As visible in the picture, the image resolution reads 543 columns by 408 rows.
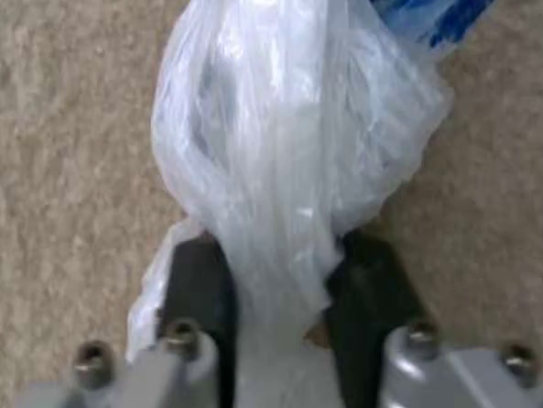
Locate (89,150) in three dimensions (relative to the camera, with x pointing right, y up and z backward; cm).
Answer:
(-5.8, 1.3, -13.8)

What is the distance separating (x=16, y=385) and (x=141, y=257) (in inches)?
2.42

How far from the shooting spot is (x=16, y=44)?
0.467 ft

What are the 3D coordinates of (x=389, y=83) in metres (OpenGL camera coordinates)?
(0.025, 0.019, -0.099)

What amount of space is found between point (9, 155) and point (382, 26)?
0.398 ft

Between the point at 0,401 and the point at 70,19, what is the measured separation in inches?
4.05

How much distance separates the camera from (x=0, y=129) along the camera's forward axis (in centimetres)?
14.5

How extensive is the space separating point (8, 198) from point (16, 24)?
0.142ft

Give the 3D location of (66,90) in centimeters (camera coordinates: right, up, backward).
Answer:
(-6.5, 2.7, -13.9)

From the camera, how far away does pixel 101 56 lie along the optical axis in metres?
0.136

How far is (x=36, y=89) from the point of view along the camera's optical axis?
0.141m

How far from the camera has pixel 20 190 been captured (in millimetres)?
144

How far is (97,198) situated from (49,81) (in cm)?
3.3

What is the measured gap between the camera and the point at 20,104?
143mm

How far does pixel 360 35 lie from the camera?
3.95 inches

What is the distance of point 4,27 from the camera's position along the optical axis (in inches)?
5.63

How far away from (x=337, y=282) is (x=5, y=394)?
0.124 metres

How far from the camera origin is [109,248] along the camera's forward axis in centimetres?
13.8
